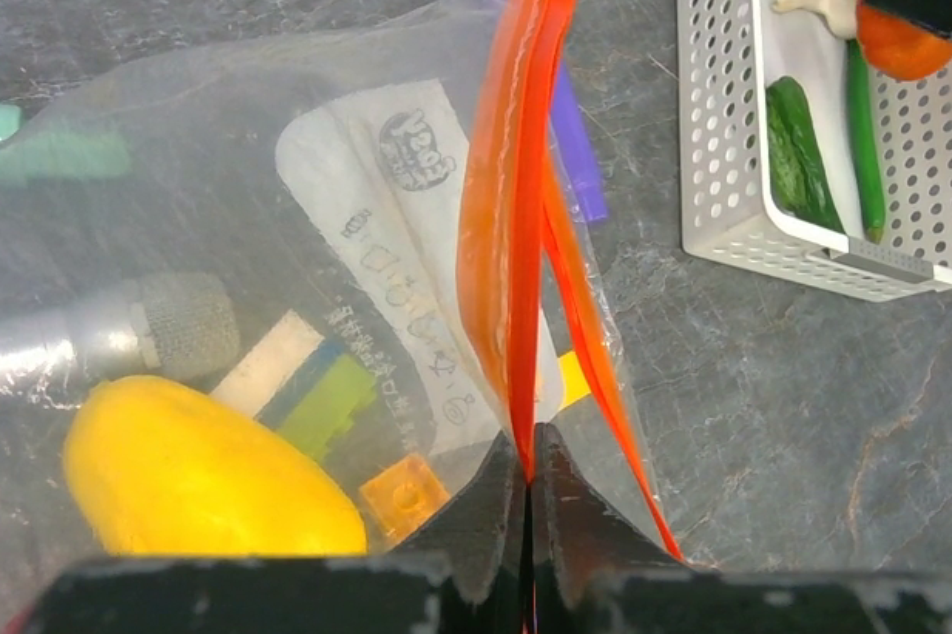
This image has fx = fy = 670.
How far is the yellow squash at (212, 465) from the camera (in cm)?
22.2
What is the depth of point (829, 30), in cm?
54.9
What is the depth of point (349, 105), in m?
0.336
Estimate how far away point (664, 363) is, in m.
0.409
